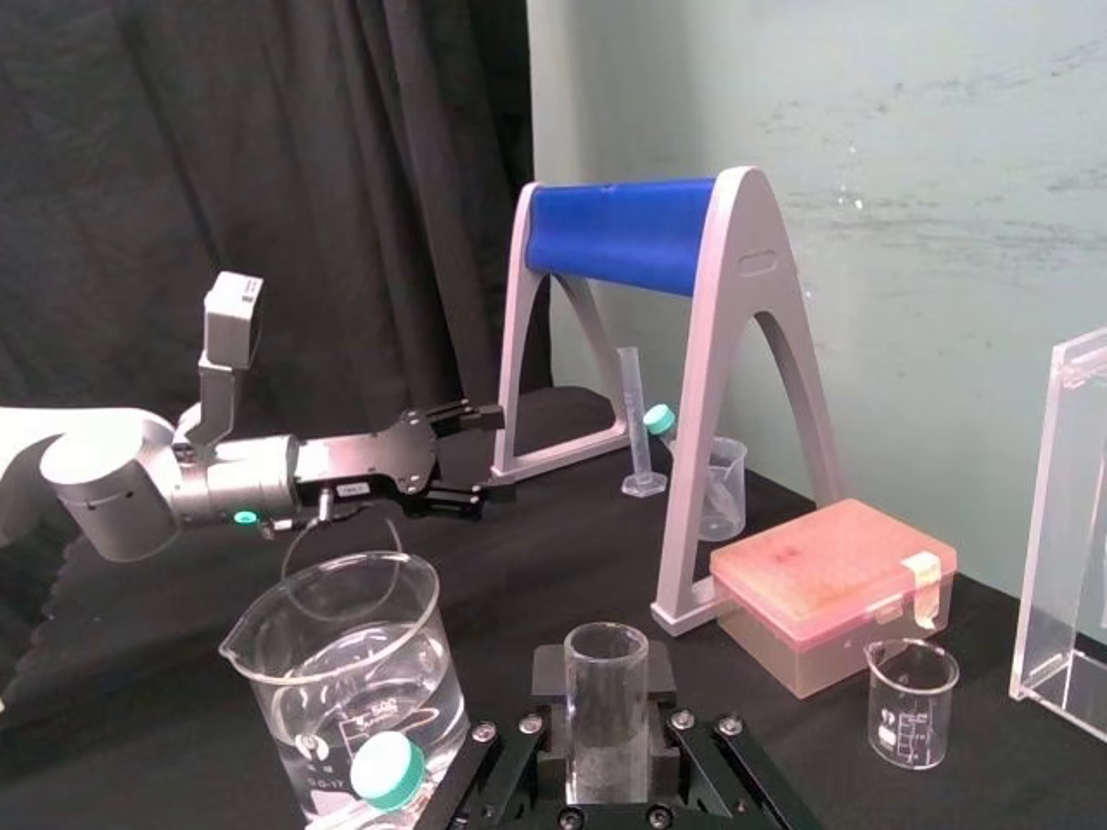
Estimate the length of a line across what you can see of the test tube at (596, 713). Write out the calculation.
Physical size ≈ 1.7 cm
Endpoints: (566, 713), (646, 713)
Size in pixels = 646 - 566 = 80 px
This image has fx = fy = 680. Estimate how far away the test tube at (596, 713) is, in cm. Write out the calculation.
Distance from the camera = focal length * physical size / size in pixels = 680 * 1.7 / 80 = 14.4 cm
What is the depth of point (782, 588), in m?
0.380
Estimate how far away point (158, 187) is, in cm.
112.4
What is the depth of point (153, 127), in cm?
109.4
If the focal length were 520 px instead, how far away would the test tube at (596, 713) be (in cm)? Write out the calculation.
Distance from the camera = focal length * physical size / size in pixels = 520 * 1.7 / 80 = 11.1 cm
